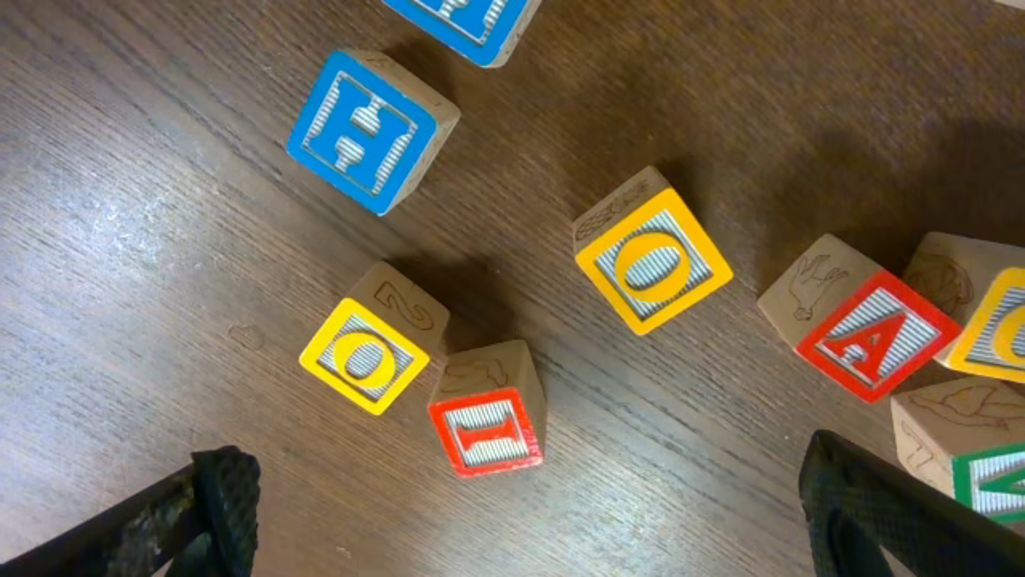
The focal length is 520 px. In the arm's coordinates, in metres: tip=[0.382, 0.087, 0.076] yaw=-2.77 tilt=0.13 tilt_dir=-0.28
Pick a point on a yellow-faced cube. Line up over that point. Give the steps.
Yellow-faced cube: at (649, 258)
Spot straight below the gripper: (537, 298)
Offset right in the picture ≈ 0.029 m
Offset up in the picture ≈ 0.025 m
Picture right, in the arm's axes = (cos(yaw), sin(yaw)) = (cos(-2.77), sin(-2.77)) = (-0.932, -0.363)
Picture up, in the arm's axes = (-sin(yaw), cos(yaw)) = (0.363, -0.932)
Move = offset right × picture right + offset up × picture up = 0.029 × (-0.932, -0.363) + 0.025 × (0.363, -0.932) = (-0.018, -0.034) m
Target = tip + move = (0.382, 0.087) + (-0.018, -0.034) = (0.364, 0.053) m
Distance to move = √((-0.018)² + (-0.034)²) = 0.038 m
Lined up to begin with (within 0.02 m)? 0.038 ≥ 0.02, so no
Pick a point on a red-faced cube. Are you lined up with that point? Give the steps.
Red-faced cube: at (489, 406)
Spot straight below the gripper: (537, 298)
Offset right in the picture ≈ -0.012 m
Offset up in the picture ≈ -0.023 m
Picture right, in the arm's axes = (cos(yaw), sin(yaw)) = (cos(-2.77), sin(-2.77)) = (-0.932, -0.363)
Picture up, in the arm's axes = (-sin(yaw), cos(yaw)) = (0.363, -0.932)
Move = offset right × picture right + offset up × picture up = -0.012 × (-0.932, -0.363) + (-0.023) × (0.363, -0.932) = (0.003, 0.026) m
Target = tip + move = (0.382, 0.087) + (0.003, 0.026) = (0.385, 0.113) m
Distance to move = √(0.003² + 0.026²) = 0.026 m
Lined up (within 0.02 m)? 0.026 ≥ 0.02, so no
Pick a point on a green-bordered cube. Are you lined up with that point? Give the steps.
Green-bordered cube: at (987, 470)
Spot straight below the gripper: (537, 298)
Offset right in the picture ≈ 0.132 m
Offset up in the picture ≈ -0.034 m
Picture right, in the arm's axes = (cos(yaw), sin(yaw)) = (cos(-2.77), sin(-2.77)) = (-0.932, -0.363)
Picture up, in the arm's axes = (-sin(yaw), cos(yaw)) = (0.363, -0.932)
Move = offset right × picture right + offset up × picture up = 0.132 × (-0.932, -0.363) + (-0.034) × (0.363, -0.932) = (-0.135, -0.016) m
Target = tip + move = (0.382, 0.087) + (-0.135, -0.016) = (0.247, 0.071) m
Distance to move = √((-0.135)² + (-0.016)²) = 0.136 m
Lined up (within 0.02 m)? 0.136 ≥ 0.02, so no
